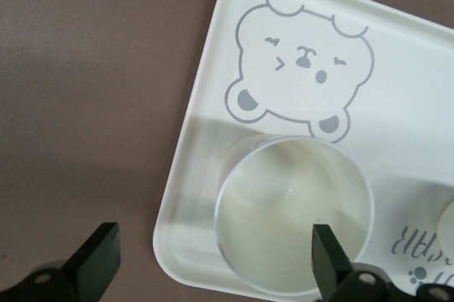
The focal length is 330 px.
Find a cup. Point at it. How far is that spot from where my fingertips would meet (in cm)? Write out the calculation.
Where the fingertips would meet: at (215, 241), depth ≈ 16.4 cm
Cup: at (293, 217), depth ≈ 22.3 cm
Ahead = object depth - fingertip depth = 22.3 - 16.4 = 5.9 cm
Right of the fingertips ≈ 4.9 cm
Down from the fingertips ≈ 0.5 cm
Distance = √(ahead² + right² + down²) = √(5.9² + 4.9² + 0.5²) = 7.7 cm
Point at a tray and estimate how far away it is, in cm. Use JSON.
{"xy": [419, 81], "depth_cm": 24.0}
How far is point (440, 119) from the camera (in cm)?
24.5
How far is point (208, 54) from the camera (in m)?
0.217
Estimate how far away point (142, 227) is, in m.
0.226
